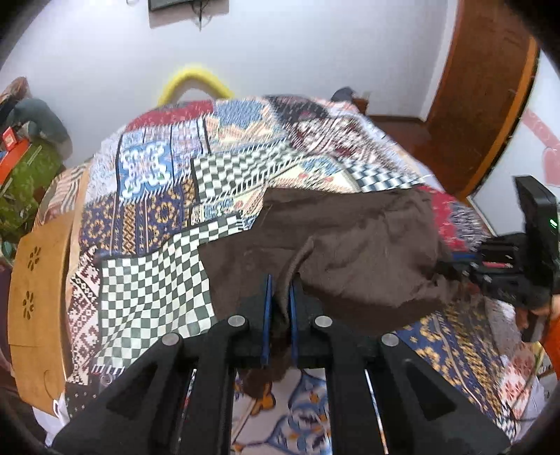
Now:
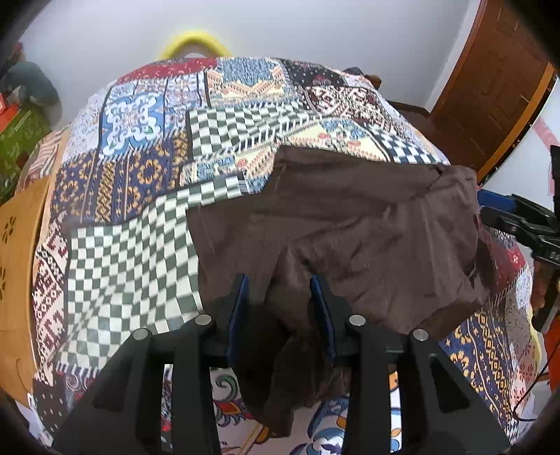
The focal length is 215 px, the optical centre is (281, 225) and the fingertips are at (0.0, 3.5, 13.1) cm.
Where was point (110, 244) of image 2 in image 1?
[137, 272]
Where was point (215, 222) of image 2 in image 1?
[220, 253]
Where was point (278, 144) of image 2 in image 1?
[266, 185]
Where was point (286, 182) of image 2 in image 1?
[270, 221]
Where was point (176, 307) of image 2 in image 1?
[194, 316]
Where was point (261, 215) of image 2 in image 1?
[252, 247]
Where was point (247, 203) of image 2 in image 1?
[243, 237]
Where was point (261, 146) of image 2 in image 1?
[253, 189]
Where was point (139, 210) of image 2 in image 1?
[159, 245]
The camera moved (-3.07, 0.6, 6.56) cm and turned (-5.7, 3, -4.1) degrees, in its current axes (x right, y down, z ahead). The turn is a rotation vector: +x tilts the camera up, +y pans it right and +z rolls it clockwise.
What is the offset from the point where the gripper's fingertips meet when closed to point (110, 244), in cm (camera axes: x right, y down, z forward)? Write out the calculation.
Match in image 1: (137, 272)
Lens distortion: too large to triangulate
Depth by eye ≈ 21.5 cm
Right of the camera ≈ -22.3 cm
Down from the camera ≈ 2.4 cm
Offset = (right, down, depth) - fingertips = (-22.3, 2.4, 21.5) - (0.0, 3.5, 13.1) = (-22.3, -1.1, 8.4) cm
If I closed now, would that point be between the fingertips? no
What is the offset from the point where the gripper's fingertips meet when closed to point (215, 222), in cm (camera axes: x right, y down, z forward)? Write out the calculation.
Match in image 1: (220, 253)
Lens distortion: small
Corrected for the turn = (220, 253) rotated by (5.7, -3, 4.1) degrees = (207, 227)
Shift in x = 207 - 215 = -8 px, too small to triangulate
Depth by eye ≈ 17.0 cm
Right of the camera ≈ -5.4 cm
Down from the camera ≈ -0.2 cm
Offset = (right, down, depth) - fingertips = (-5.4, -0.2, 17.0) - (0.0, 3.5, 13.1) = (-5.4, -3.7, 3.9) cm
If I closed now, would that point be between the fingertips? no
